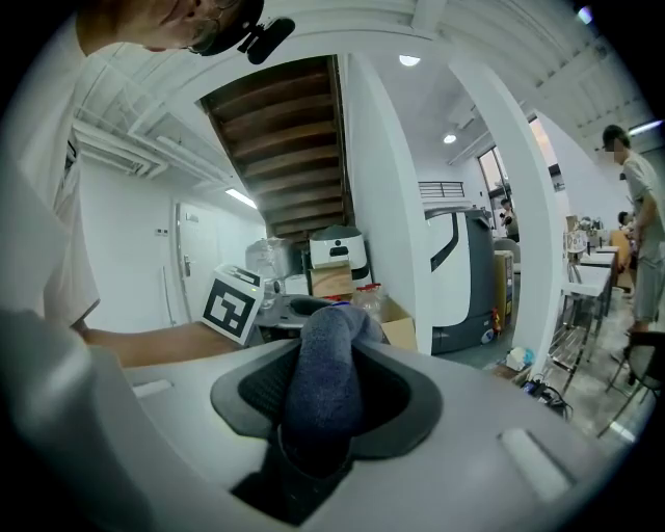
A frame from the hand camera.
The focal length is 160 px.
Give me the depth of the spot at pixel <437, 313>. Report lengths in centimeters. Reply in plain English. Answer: In this image, the depth of the spot at pixel <437, 313> is roughly 89.6 cm.
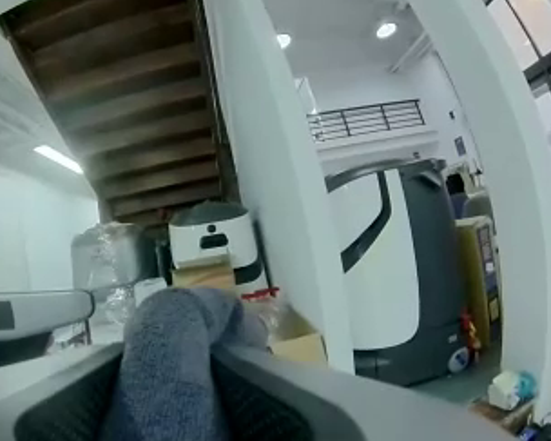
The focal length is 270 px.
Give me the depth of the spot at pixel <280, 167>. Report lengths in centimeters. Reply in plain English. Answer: In this image, the depth of the spot at pixel <280, 167> is roughly 114.7 cm.
